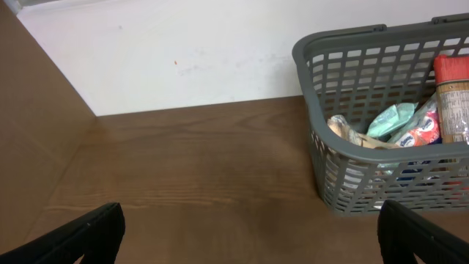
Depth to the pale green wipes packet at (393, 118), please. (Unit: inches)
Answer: Roughly 20.2 inches.
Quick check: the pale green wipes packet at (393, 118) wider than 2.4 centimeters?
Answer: Yes.
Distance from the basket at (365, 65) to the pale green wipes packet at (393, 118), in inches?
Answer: Around 5.4 inches, point to point.
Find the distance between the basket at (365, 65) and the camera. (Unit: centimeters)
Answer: 48.1 centimeters from the camera.
